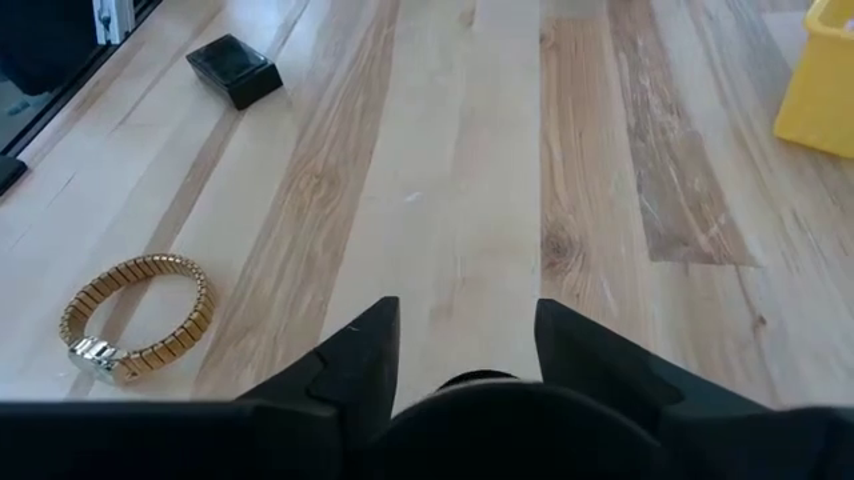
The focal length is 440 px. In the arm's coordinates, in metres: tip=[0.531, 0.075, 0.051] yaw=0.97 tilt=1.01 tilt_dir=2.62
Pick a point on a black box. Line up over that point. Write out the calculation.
Black box: at (230, 66)
Spot straight below the gripper: (478, 392)
Error right in the picture ≈ -0.141 m
Error up in the picture ≈ 0.202 m
Picture right, in the arm's axes = (cos(yaw), sin(yaw)) = (cos(0.97), sin(0.97)) = (0.565, 0.825)
Picture up, in the arm's axes = (-sin(yaw), cos(yaw)) = (-0.825, 0.565)
Move = error right × picture right + error up × picture up = -0.141 × (0.565, 0.825) + 0.202 × (-0.825, 0.565) = (-0.246, -0.002) m
New position = tip + move = (0.531, 0.075) + (-0.246, -0.002) = (0.285, 0.073) m
Distance to move = √((-0.246)² + (-0.002)²) = 0.246 m
Already lined up (within 0.02 m)? 0.246 ≥ 0.02, so no
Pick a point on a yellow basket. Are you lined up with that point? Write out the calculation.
Yellow basket: at (814, 124)
Spot straight below the gripper: (478, 392)
Error right in the picture ≈ 0.155 m
Error up in the picture ≈ 0.105 m
Picture right, in the arm's axes = (cos(yaw), sin(yaw)) = (cos(0.97), sin(0.97)) = (0.565, 0.825)
Picture up, in the arm's axes = (-sin(yaw), cos(yaw)) = (-0.825, 0.565)
Move = error right × picture right + error up × picture up = 0.155 × (0.565, 0.825) + 0.105 × (-0.825, 0.565) = (0.001, 0.187) m
New position = tip + move = (0.531, 0.075) + (0.001, 0.187) = (0.532, 0.262) m
Distance to move = √(0.001² + 0.187²) = 0.187 m
Lined up (within 0.02 m)? 0.187 ≥ 0.02, so no
